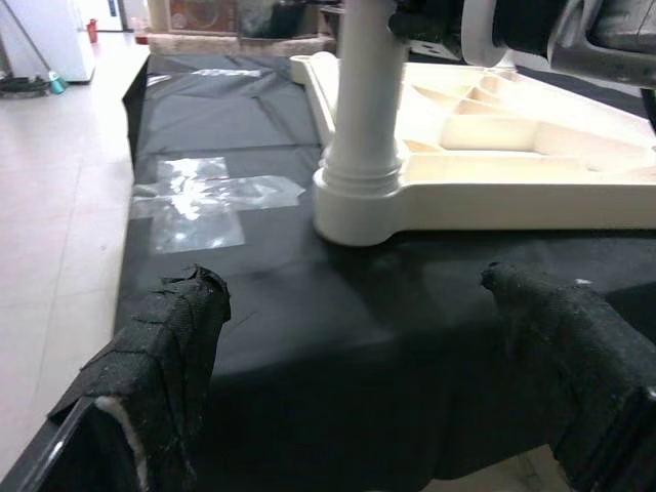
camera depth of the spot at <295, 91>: 59.8 cm.
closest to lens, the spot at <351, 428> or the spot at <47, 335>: The spot at <351, 428>.
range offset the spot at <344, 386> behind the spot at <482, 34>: 2.4 cm.
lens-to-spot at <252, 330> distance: 19.4 cm.
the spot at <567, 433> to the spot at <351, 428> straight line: 14.0 cm.
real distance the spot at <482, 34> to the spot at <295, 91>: 47.0 cm.
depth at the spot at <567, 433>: 7.1 cm.
